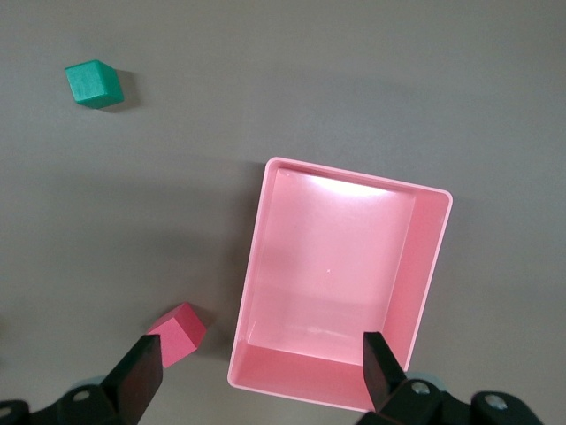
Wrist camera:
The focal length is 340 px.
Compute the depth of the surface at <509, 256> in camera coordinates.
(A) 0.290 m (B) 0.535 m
B
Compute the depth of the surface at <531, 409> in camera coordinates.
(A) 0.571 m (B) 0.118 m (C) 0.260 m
A
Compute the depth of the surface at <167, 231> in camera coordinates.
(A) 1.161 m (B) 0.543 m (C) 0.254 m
B
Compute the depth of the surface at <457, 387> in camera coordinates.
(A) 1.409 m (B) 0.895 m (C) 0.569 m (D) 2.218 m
C
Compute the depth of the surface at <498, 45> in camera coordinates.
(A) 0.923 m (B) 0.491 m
B
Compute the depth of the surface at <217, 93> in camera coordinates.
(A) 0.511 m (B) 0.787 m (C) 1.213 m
A
